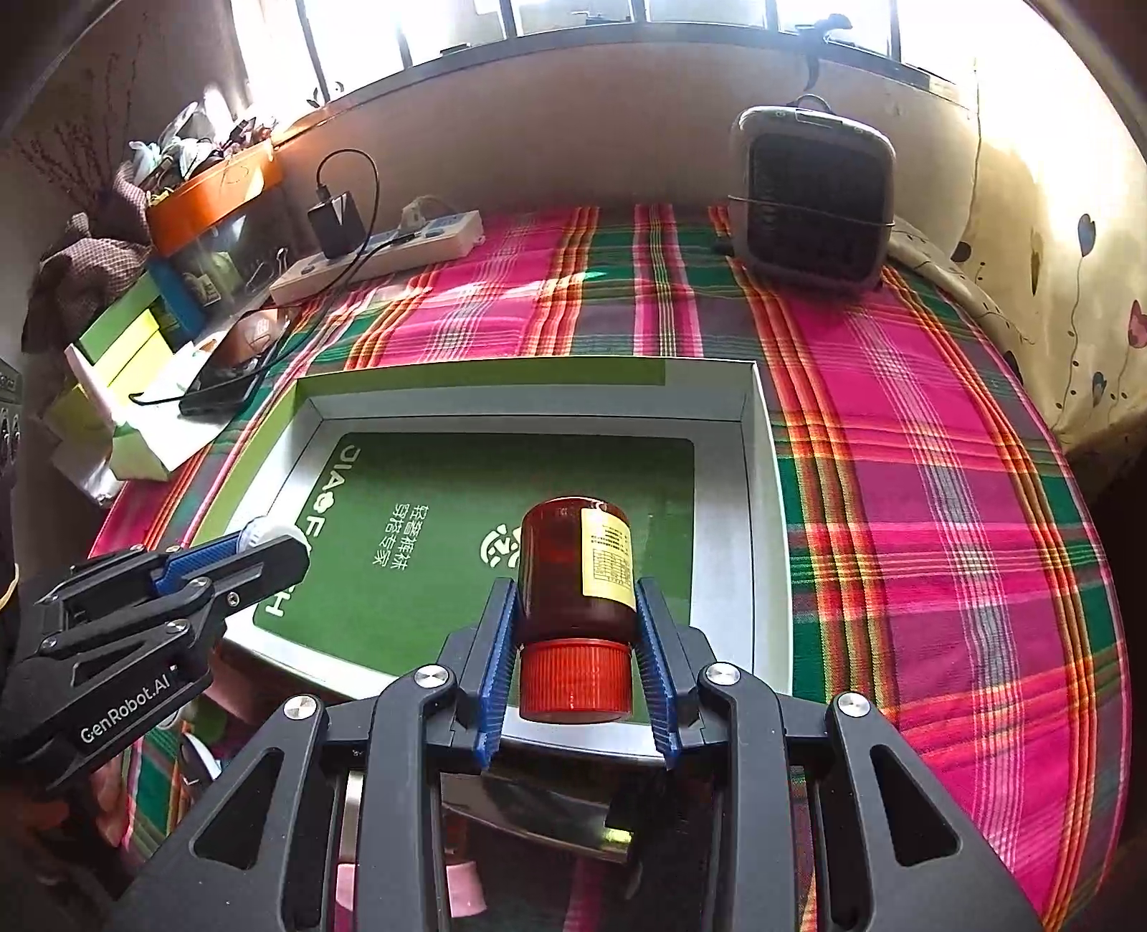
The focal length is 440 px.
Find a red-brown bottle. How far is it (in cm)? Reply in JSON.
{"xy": [575, 577], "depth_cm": 10.2}
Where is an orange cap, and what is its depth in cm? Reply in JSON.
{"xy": [575, 681], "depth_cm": 9.0}
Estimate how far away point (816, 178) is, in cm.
20.1
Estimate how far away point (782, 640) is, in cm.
10.4
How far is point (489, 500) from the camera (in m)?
0.186
